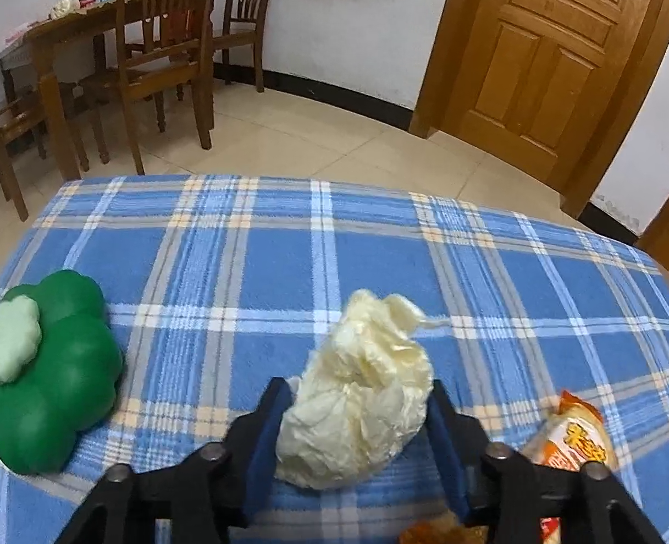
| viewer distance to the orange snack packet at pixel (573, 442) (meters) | 0.095 |
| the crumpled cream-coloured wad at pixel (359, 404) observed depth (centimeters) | 9.3 |
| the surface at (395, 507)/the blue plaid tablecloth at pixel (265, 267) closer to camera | surface at (395, 507) |
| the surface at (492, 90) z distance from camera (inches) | 56.9 |
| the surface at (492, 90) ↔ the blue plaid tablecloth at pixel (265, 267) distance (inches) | 71.1 |
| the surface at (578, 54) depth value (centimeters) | 104.7 |
